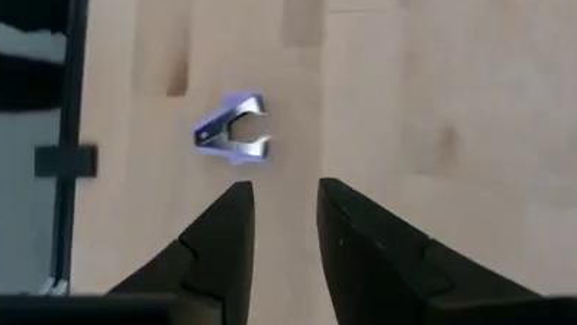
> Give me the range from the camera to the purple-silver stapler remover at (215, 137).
approximately 30.7 cm
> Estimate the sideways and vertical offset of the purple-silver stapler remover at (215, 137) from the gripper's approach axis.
2.5 cm left, then 6.5 cm down
